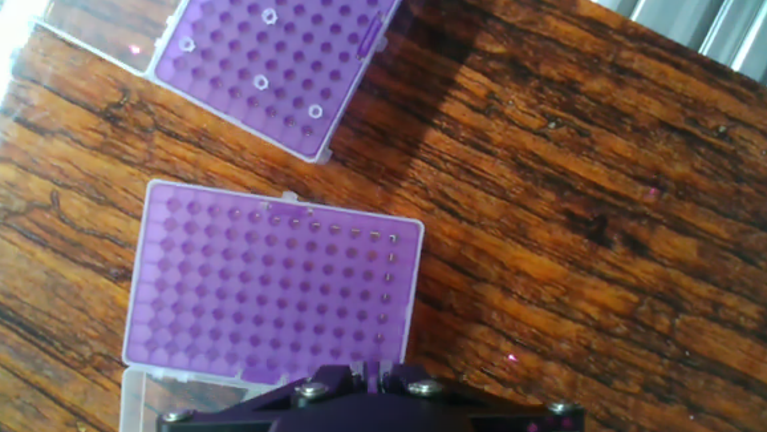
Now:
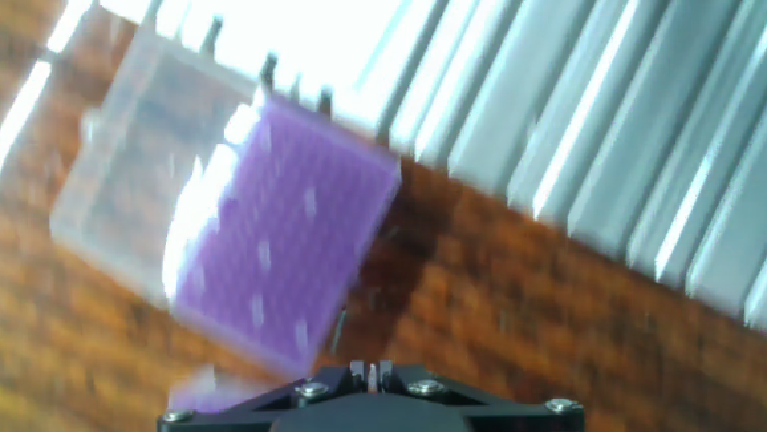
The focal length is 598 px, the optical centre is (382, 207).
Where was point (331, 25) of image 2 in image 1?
out of view
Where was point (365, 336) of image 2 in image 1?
[388, 151]
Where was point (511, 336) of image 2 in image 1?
[564, 149]
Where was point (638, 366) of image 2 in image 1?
[716, 182]
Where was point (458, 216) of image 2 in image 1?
[500, 3]
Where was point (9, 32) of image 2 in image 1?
out of view
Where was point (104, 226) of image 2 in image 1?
[69, 16]
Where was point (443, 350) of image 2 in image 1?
[482, 166]
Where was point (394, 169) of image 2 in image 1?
out of view
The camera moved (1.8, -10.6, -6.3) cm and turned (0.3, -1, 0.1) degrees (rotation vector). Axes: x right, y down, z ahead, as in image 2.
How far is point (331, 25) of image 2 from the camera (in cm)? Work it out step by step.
Same point in image 1: out of view, so can't triangulate
Estimated depth ≈ 36.8 cm
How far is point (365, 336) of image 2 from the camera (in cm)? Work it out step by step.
Same point in image 1: (388, 151)
Lens distortion: small
Corrected for the turn = (388, 151) rotated by (-0.3, 1, -0.1) degrees = (398, 154)
Disparity in y = 154 - 336 = -182 px
Pixels from centre = 154 - 207 = -53 px
Depth = (focal length × move down - pixels from centre × move ahead) / disparity = (598 × (-10.6) - (-53) × (-6.3)) / (-182) = (-6338.8 - 333.9) / (-182) = -6672.7 / (-182) = 36.7 cm
